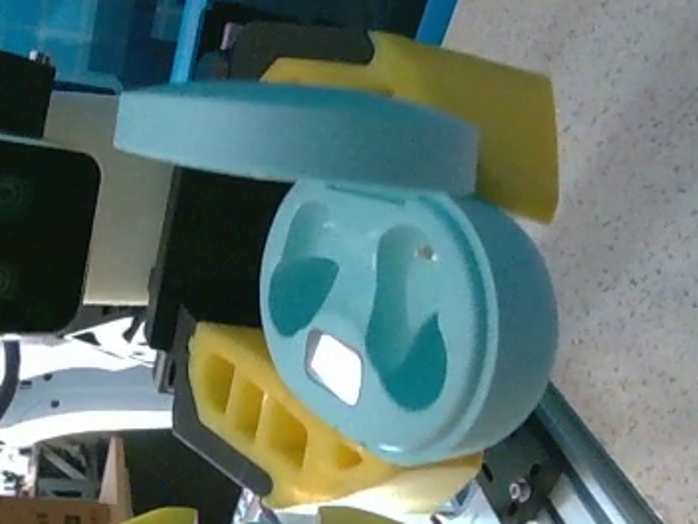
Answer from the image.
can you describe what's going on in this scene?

a gripper with yellow fingers is holding a small open case over a speckled, light-coloured surface. there's some blue plastic near the top, and other equipment and a cardboard box on the left side.

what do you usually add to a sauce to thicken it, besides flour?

cornstarch mixed with cold water

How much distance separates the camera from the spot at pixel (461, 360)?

Its depth is about 99 mm.

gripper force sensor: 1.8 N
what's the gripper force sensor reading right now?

the gripper force sensor reads 1.8 N.

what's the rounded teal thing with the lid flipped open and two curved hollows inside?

it looks like an empty charging case for wireless earbuds.

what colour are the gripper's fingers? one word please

yellow

